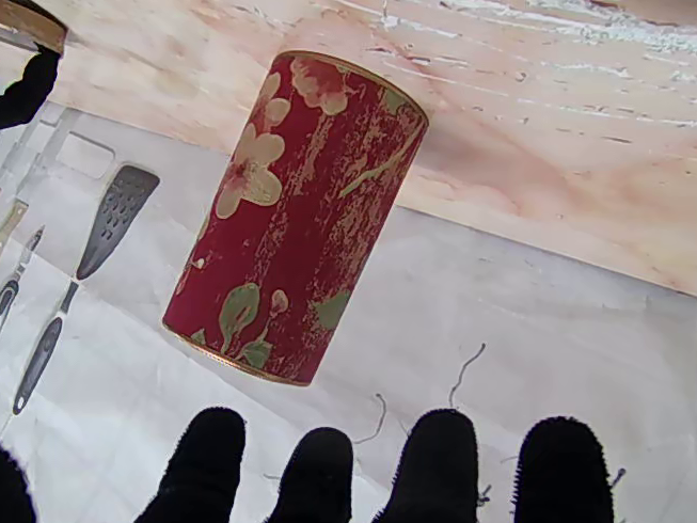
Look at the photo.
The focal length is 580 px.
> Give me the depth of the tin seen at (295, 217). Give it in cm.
31.4 cm
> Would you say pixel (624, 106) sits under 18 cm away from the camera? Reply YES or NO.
NO
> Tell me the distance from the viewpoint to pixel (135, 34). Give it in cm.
40.4 cm
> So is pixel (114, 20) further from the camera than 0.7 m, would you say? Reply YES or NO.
NO
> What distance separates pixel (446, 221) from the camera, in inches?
23.8 in
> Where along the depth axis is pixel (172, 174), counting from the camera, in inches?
28.9 in
